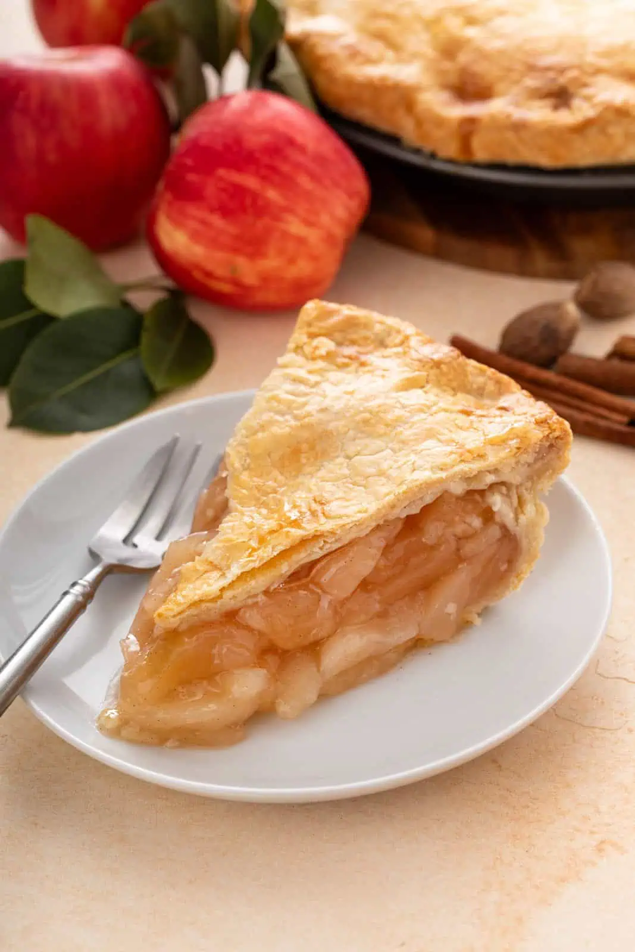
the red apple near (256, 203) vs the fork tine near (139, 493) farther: red apple
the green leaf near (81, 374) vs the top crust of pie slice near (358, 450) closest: top crust of pie slice
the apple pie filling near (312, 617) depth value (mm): 398
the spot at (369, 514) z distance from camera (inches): 15.3
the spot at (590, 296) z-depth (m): 0.531
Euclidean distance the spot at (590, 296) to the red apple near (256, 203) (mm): 113
